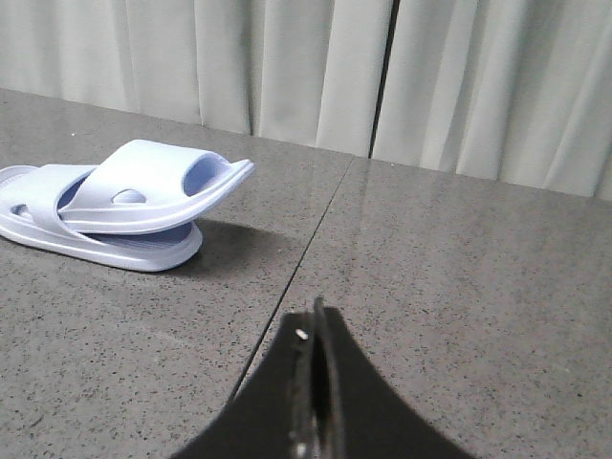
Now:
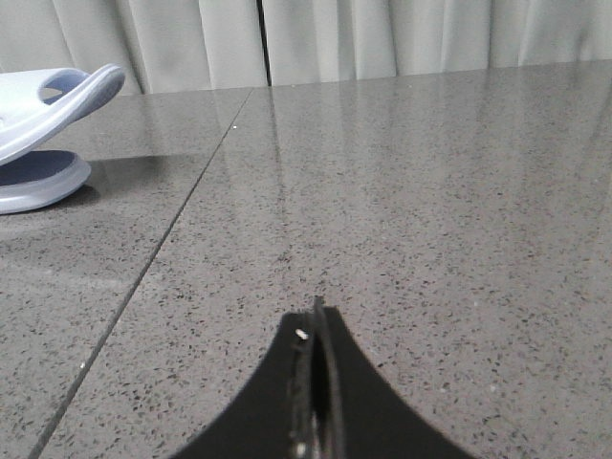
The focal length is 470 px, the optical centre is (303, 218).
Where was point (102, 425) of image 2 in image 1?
out of view
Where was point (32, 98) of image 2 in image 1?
[176, 186]
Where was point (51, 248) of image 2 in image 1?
[161, 327]
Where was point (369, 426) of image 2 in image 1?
on the gripper
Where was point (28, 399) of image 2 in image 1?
out of view
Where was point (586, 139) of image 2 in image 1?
out of view
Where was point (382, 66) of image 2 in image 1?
[485, 166]
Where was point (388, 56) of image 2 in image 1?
[494, 160]
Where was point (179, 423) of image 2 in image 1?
out of view
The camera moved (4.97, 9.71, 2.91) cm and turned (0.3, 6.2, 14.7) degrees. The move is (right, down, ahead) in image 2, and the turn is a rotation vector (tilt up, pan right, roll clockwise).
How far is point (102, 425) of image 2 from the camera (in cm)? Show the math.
Same point in image 1: out of view, so can't triangulate
Depth ≈ 19.4 cm
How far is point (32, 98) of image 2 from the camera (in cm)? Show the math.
Same point in image 1: (176, 186)
Lens distortion: small
Corrected for the turn = (176, 186) rotated by (-0.3, -6.2, -14.7) degrees = (116, 228)
Disparity in y = 228 - 98 = 130 px
Pixels from centre = 228 - 218 = 10 px
Depth = (focal length * move down - pixels from centre * move ahead) / disparity = (470 * 9.71 - 10 * 2.91) / 130 = (4563.7 - 29.1) / 130 = 4534.6 / 130 = 34.9 cm
